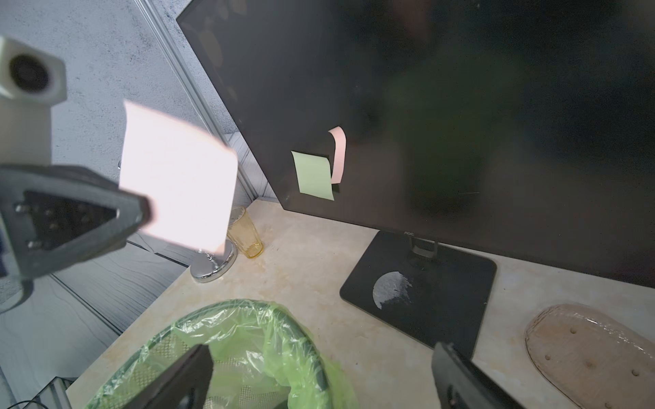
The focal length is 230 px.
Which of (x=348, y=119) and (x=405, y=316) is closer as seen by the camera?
(x=348, y=119)

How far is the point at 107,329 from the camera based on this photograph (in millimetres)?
634

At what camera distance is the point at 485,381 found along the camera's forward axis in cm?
7.0

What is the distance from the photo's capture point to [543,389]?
311 mm

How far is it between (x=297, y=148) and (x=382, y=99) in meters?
0.163

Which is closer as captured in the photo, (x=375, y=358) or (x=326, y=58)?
(x=326, y=58)

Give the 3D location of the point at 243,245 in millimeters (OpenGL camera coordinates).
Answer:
(-224, -86, -640)

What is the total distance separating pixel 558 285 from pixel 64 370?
1107 millimetres

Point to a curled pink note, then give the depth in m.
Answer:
[338, 155], 0.324 m

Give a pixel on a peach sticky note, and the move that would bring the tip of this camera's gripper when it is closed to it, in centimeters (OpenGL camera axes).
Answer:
(177,177), offset (-9.1, 7.1, -4.6)

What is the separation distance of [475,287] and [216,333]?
422 mm

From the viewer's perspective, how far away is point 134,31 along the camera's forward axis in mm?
578

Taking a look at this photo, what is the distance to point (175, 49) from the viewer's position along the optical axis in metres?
0.636

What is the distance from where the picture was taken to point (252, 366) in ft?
0.917

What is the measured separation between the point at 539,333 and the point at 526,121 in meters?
0.336

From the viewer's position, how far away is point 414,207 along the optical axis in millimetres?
308

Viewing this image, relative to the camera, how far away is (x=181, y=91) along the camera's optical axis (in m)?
0.683

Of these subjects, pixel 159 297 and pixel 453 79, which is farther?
pixel 159 297

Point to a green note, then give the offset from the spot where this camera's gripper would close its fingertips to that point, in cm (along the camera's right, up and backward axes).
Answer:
(313, 174), offset (-1.8, 10.9, -28.5)

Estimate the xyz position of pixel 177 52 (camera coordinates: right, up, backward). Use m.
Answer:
(-0.410, 0.420, -0.643)
